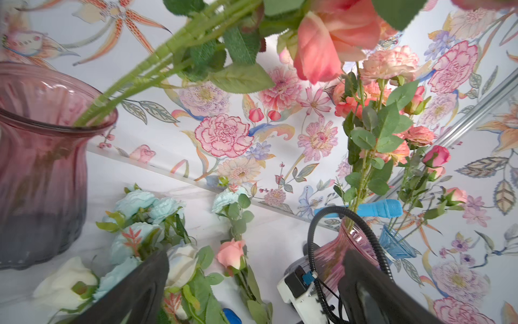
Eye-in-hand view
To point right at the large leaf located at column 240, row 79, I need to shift 0.02 m left and 0.07 m up.
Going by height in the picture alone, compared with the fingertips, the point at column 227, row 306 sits lower.
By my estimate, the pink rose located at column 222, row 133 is 0.50 m from the camera.
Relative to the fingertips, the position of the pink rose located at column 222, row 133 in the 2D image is higher.
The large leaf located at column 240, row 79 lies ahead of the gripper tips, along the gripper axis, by 0.12 m.
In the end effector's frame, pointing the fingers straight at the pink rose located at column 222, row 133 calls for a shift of 0.09 m left and 0.08 m down.
